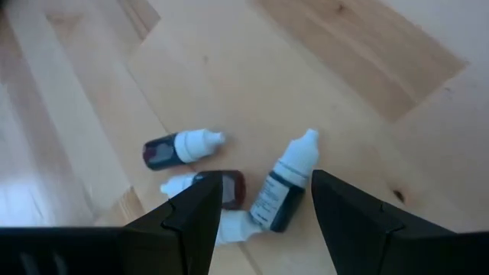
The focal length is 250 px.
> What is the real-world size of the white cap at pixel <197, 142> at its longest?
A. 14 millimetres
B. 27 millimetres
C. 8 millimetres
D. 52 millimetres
B
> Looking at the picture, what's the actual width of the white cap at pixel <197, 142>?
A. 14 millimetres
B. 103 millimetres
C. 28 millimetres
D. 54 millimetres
A
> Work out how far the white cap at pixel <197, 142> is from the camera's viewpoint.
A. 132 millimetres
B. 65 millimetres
A
